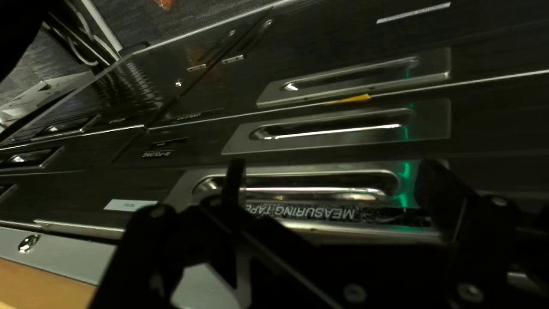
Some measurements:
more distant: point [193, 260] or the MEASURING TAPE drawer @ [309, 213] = The MEASURING TAPE drawer @ [309, 213]
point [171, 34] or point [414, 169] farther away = Point [171, 34]
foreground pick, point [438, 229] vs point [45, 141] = Point [438, 229]
